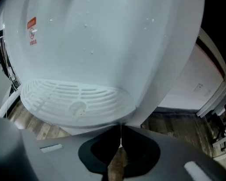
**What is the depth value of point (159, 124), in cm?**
The depth is 48 centimeters.

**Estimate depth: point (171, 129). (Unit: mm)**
Approximately 434 millimeters.

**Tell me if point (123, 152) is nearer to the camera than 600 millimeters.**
yes

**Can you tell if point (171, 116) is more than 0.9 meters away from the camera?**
no

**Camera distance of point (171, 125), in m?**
Its depth is about 0.46 meters.

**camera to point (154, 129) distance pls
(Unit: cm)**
About 45 centimeters.

